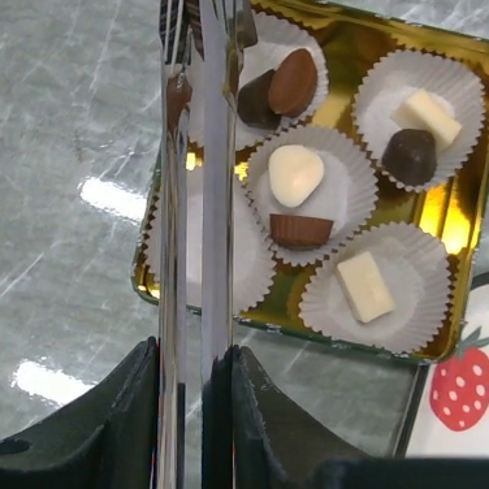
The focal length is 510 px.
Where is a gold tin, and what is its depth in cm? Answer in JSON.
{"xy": [481, 70], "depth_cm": 27.1}
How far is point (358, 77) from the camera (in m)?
0.287
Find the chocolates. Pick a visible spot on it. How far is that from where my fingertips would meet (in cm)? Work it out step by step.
Where the fingertips would meet: at (197, 355), depth ~ 14.9 cm
Chocolates: at (297, 174), depth ~ 28.6 cm
Ahead = object depth - fingertip depth = 28.6 - 14.9 = 13.7 cm
Right of the fingertips ~ 5.0 cm
Down from the fingertips ~ -8.5 cm
Distance = sqrt(ahead**2 + right**2 + down**2) = sqrt(13.7**2 + 5.0**2 + (-8.5)**2) = 16.9 cm
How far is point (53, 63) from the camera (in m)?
0.307
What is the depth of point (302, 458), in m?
0.072
